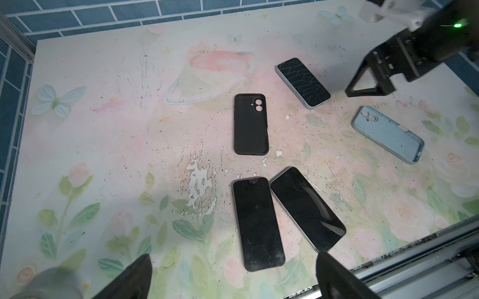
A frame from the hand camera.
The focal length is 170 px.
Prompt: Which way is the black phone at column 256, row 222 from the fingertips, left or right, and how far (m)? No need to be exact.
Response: 0.05 metres to the right

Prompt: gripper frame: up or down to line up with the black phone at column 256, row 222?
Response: down

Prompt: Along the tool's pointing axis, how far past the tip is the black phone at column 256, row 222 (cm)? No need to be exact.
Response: 16 centimetres

